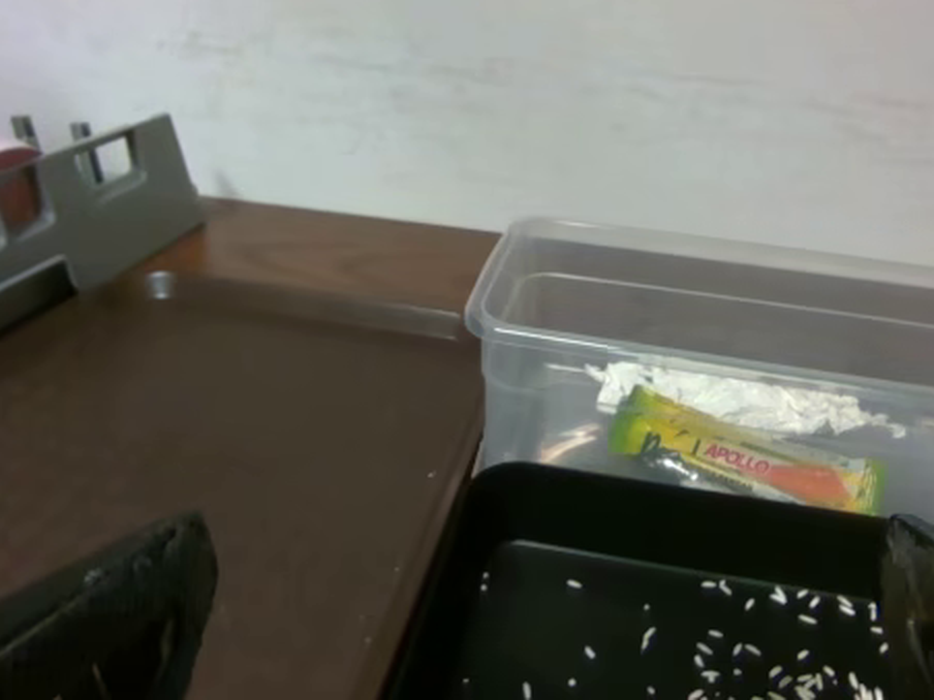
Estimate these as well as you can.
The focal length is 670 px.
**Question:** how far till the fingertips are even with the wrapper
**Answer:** 182 millimeters

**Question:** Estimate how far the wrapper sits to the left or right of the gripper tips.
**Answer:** Right 101 millimeters

